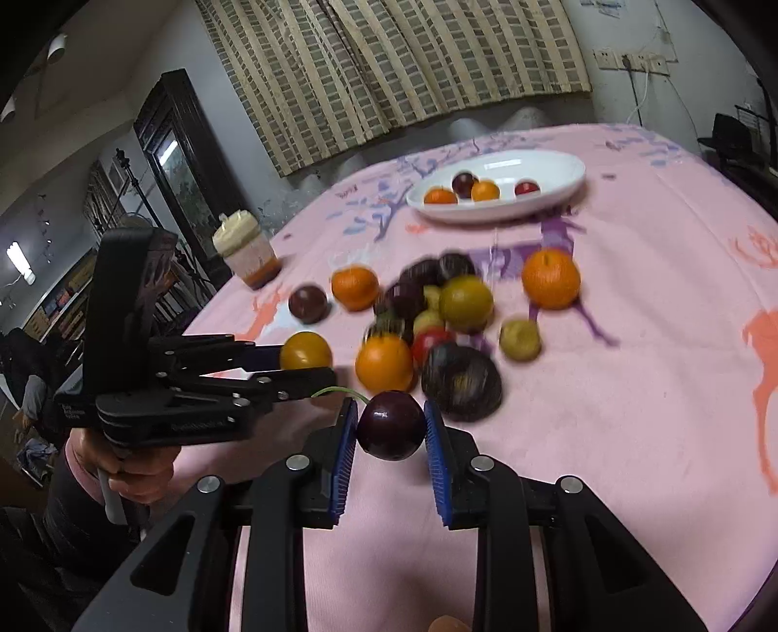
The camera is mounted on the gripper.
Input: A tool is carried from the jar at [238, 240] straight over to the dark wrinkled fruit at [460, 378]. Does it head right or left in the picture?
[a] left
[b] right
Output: [b]
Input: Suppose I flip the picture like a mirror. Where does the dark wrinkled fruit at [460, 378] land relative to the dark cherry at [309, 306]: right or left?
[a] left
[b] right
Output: [a]
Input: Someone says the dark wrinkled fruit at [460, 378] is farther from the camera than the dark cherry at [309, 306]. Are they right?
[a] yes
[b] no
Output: [b]
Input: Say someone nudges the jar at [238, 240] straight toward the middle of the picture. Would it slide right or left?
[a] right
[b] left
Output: [a]
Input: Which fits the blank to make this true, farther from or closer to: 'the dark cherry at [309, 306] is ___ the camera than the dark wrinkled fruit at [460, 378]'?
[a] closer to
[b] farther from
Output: [b]
